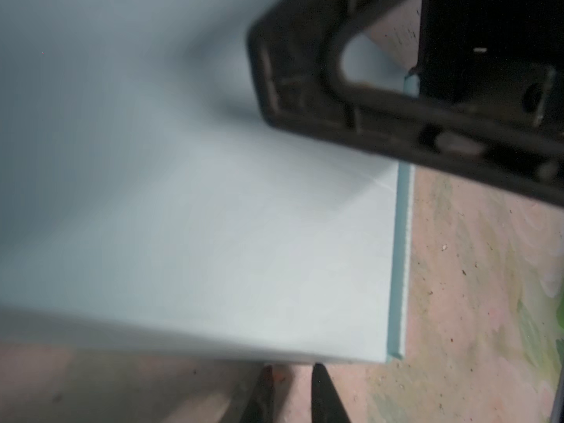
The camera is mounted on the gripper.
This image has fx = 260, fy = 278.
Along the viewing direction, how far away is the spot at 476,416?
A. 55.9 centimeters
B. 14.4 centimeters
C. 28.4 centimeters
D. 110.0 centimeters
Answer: B. 14.4 centimeters
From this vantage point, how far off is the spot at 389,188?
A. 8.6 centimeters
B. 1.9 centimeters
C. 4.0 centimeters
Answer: A. 8.6 centimeters
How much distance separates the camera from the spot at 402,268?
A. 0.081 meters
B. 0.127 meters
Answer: A. 0.081 meters
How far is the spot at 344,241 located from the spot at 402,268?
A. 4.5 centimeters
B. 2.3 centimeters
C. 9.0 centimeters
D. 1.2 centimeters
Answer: B. 2.3 centimeters
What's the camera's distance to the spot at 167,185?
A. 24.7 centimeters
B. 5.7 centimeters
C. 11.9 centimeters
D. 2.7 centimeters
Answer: B. 5.7 centimeters
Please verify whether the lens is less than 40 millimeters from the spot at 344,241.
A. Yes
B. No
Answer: B. No
